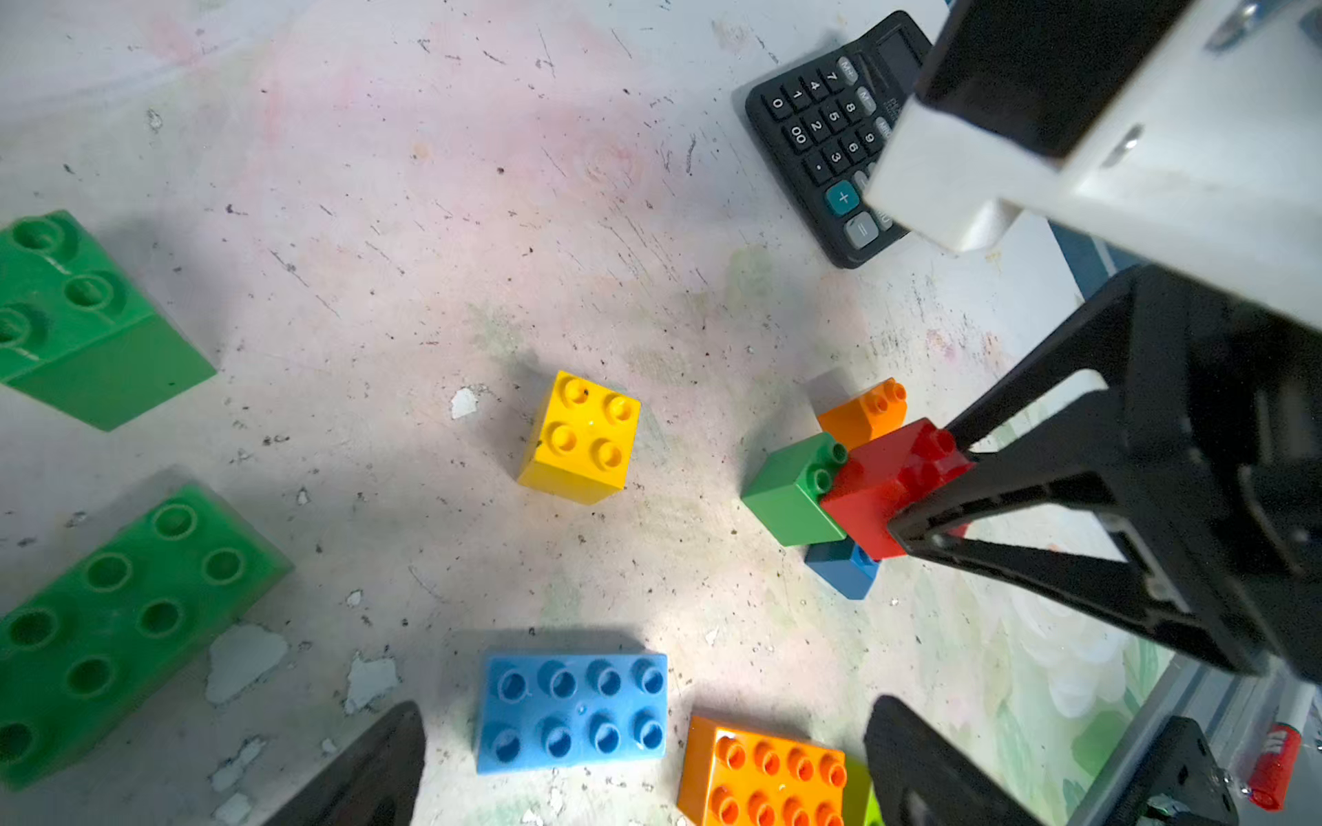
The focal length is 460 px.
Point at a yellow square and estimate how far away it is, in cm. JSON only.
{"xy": [580, 445], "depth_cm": 14.9}
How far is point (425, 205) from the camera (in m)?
0.192
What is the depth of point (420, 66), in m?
0.205
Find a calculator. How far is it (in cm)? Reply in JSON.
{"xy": [823, 113], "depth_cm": 28.3}
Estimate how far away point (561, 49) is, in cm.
23.9
